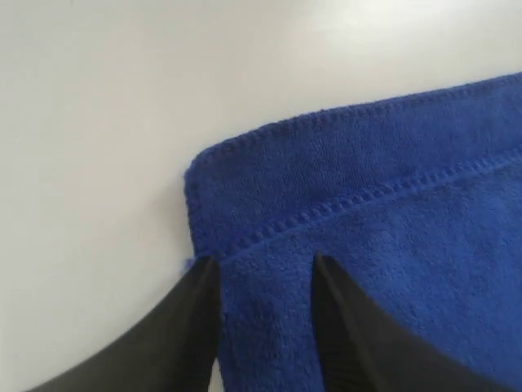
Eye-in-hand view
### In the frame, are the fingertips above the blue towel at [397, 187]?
No.

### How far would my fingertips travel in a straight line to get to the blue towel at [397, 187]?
Approximately 8.5 cm.

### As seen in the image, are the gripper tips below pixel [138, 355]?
No.

